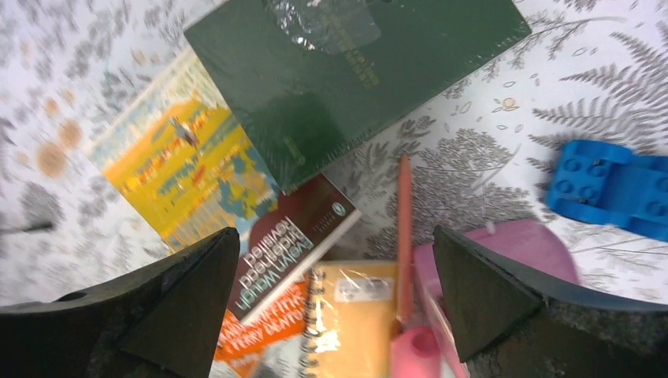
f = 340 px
Moving forward 7.3cm along where it's aimed, does the hand stay short of the green booklet at (x=323, y=67)? Reply YES or NO.
YES
lateral delta fingertips to the green booklet at (x=323, y=67)
1cm left.
Determine if the book at (x=175, y=155) is positioned left of the end effector. Reply YES or NO.
YES
If the gripper moves 6cm in the direction it points, is it still short of the book at (x=175, y=155), or not? Reply YES or NO.
YES
